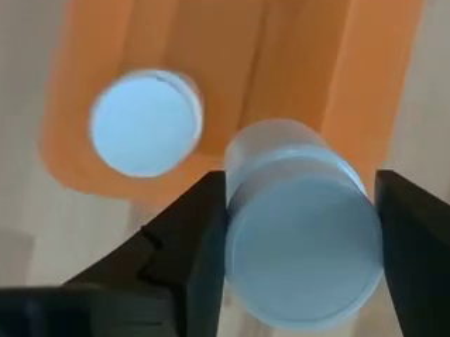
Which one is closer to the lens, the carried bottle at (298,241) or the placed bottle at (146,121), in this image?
the carried bottle

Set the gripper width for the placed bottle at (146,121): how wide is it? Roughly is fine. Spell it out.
four centimetres

